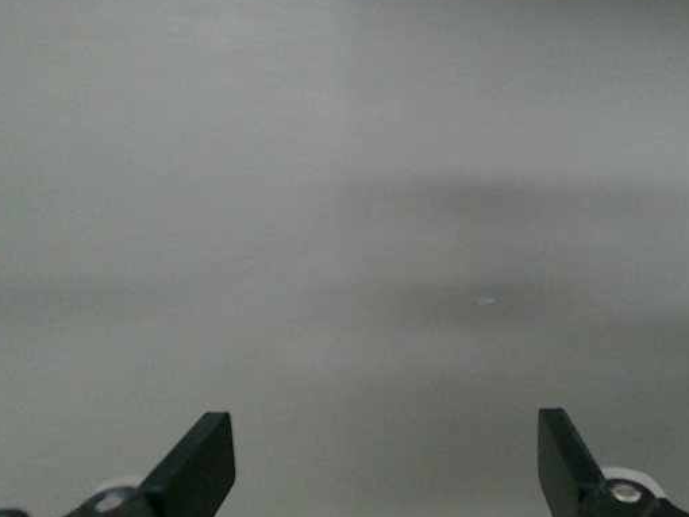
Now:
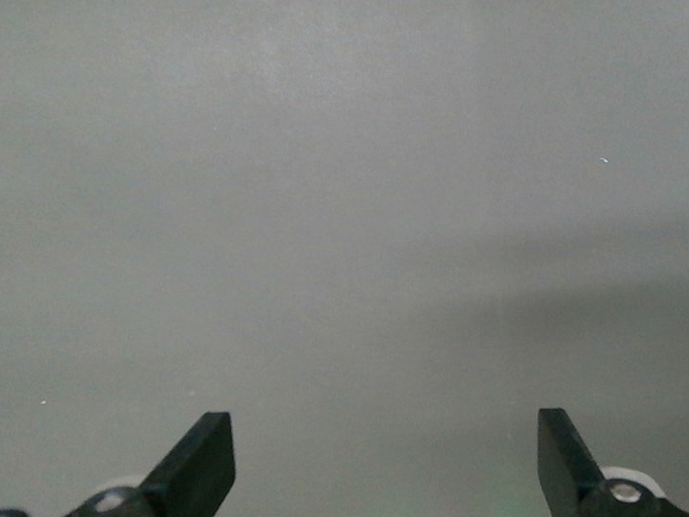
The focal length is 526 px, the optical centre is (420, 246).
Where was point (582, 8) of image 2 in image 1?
[476, 112]
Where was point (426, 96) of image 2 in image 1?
[257, 189]
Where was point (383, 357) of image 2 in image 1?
hidden
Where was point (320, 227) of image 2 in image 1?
[96, 335]
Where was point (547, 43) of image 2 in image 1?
[426, 148]
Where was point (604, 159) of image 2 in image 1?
[478, 299]
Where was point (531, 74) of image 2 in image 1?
[400, 184]
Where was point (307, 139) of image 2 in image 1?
[84, 220]
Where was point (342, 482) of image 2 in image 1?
out of view
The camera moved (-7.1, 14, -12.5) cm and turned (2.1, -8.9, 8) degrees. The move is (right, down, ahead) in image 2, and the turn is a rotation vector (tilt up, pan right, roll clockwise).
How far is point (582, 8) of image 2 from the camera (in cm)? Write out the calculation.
Match in image 1: (476, 112)
Lens distortion: small
Without the rotation = (476, 112) rotated by (-2.1, 8.9, -8) degrees = (541, 117)
Disparity in y = 117 - 8 = 109 px
Pixels from centre = 117 - 246 = -129 px
Depth = (focal length * move down - pixels from centre * move ahead) / disparity = (526 * 14 - (-129) * (-12.5)) / 109 = (7364 - 1612.5) / 109 = 5751.5 / 109 = 52.8 cm
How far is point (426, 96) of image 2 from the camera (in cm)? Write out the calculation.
Match in image 1: (257, 189)
Lens distortion: small
Without the rotation = (257, 189) rotated by (-2.1, 8.9, -8) degrees = (338, 227)
Disparity in y = 227 - 96 = 131 px
Pixels from centre = 227 - 246 = -19 px
Depth = (focal length * move down - pixels from centre * move ahead) / disparity = (526 * 14 - (-19) * (-12.5)) / 131 = (7364 - 237.5) / 131 = 7126.5 / 131 = 54.4 cm
